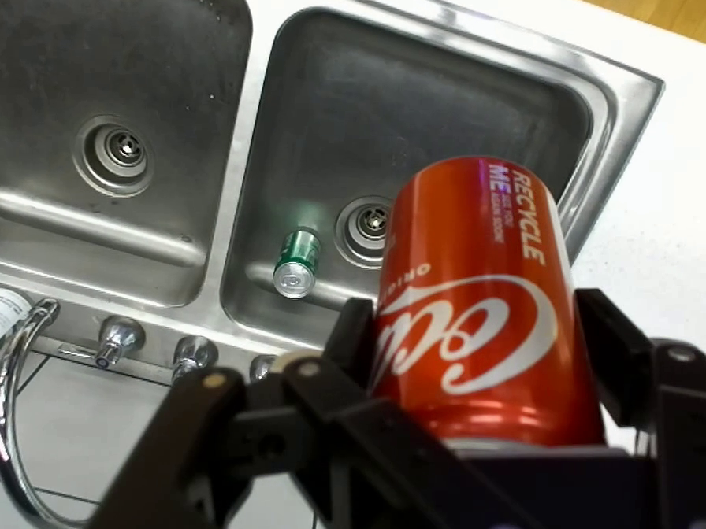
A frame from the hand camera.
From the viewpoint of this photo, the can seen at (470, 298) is 13.7 cm away.
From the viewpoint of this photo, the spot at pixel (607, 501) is 8.3 cm away.
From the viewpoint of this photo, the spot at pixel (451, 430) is 11.8 cm away.
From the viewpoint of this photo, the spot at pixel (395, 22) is 58.0 cm away.
